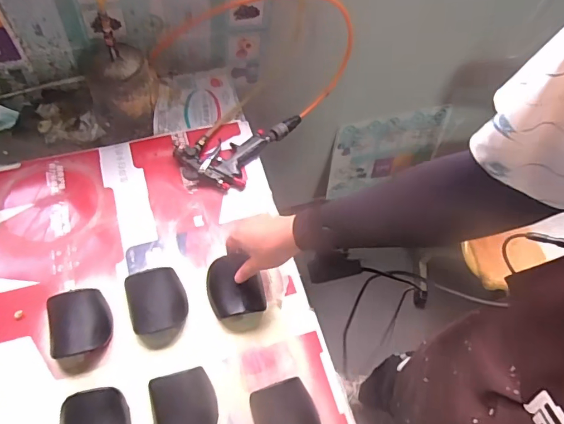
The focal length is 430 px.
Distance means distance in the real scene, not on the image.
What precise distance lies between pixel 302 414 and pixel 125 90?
23.42 inches

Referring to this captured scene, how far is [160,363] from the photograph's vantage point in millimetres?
621

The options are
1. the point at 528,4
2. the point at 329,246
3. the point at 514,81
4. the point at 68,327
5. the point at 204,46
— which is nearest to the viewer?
the point at 514,81

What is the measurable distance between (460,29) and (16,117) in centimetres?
117.5

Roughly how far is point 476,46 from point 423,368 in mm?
1086

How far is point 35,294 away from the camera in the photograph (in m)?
0.662

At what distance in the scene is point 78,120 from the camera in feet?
2.716

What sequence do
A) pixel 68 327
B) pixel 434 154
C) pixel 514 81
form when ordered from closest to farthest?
pixel 514 81 < pixel 68 327 < pixel 434 154

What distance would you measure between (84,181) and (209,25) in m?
0.395

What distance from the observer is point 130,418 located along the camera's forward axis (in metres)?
0.578

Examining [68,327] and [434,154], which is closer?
[68,327]

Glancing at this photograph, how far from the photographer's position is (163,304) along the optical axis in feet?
2.108

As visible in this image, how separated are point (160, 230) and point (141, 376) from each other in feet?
0.771

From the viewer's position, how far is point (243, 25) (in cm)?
88.4

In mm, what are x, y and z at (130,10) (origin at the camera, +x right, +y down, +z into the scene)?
(-274, -364, 771)

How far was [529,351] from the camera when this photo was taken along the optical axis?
0.302 meters

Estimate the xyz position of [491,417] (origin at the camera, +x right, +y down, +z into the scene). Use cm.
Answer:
(20.1, 19.8, 41.2)

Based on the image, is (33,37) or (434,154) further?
(434,154)

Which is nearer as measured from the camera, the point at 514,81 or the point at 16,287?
the point at 514,81

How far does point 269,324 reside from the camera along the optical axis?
2.167 feet

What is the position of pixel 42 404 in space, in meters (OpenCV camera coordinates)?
(-0.331, 0.266, 0.587)

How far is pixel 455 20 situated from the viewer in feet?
4.033

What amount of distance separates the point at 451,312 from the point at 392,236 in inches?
43.92
